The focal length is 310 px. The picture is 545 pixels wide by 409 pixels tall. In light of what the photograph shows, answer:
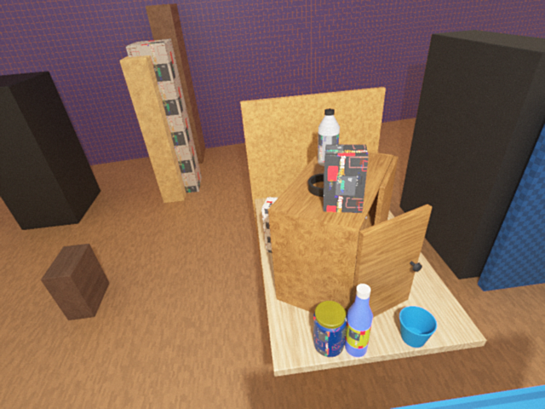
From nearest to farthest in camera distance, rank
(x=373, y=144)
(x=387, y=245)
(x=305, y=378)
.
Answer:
(x=387, y=245), (x=373, y=144), (x=305, y=378)

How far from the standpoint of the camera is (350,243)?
2.431 ft

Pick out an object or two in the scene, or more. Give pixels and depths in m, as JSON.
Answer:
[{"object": "cup", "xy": [417, 325], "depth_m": 0.875}, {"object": "jar", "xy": [329, 328], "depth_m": 0.764}, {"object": "bottle", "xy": [327, 134], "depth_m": 0.934}, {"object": "box", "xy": [345, 177], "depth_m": 0.725}]

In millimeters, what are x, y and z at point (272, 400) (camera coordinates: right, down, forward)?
(-2, 921, 1468)

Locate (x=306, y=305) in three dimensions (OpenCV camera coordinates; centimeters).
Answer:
(10.2, 30.6, 94.8)

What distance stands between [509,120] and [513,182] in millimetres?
342

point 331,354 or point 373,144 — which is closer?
point 331,354

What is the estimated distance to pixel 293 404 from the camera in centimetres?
144.9

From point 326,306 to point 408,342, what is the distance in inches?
9.78

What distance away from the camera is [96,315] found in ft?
6.394

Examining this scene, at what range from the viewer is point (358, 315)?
749 millimetres

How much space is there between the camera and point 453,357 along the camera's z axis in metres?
1.578

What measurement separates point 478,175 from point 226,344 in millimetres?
1661

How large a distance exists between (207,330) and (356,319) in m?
1.285

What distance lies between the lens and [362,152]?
0.702m

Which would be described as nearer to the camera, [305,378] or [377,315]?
[377,315]

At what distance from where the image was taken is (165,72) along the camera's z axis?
2516 mm

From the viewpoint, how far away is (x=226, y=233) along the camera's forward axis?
255.2cm
